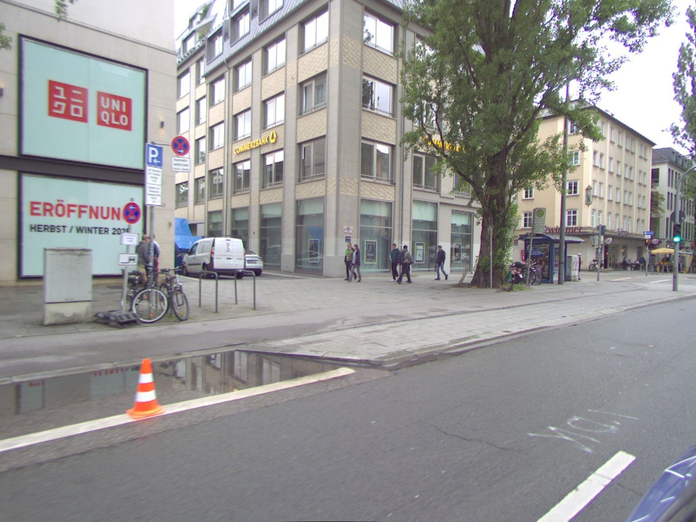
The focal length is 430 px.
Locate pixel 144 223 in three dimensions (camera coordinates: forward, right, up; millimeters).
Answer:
(15605, -7486, 1329)

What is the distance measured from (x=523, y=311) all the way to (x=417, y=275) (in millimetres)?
13739

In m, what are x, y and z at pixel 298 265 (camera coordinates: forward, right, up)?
(24.70, -2.87, -0.23)

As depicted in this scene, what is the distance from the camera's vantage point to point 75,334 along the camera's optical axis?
23.3ft

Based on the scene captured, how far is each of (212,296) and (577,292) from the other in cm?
1381

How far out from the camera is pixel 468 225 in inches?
1221

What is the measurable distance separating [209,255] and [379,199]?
10.2 metres

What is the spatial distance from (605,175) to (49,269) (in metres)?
51.0

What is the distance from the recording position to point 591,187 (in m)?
43.8

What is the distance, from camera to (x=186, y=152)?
358 inches

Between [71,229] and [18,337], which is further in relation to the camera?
[71,229]

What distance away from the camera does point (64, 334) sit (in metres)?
7.04

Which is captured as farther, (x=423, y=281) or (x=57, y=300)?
(x=423, y=281)

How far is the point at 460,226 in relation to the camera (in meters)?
30.3

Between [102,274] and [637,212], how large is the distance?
58.4 meters

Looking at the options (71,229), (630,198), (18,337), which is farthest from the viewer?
(630,198)

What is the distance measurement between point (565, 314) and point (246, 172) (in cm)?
2726

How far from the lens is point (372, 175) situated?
23.7m

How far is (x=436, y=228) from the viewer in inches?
1091

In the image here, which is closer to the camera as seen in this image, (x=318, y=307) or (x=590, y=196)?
(x=318, y=307)

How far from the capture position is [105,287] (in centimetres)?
1369

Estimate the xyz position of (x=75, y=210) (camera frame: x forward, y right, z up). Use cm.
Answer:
(1412, -913, 163)

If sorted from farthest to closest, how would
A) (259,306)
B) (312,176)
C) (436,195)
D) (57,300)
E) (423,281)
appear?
(436,195) > (312,176) > (423,281) > (259,306) > (57,300)
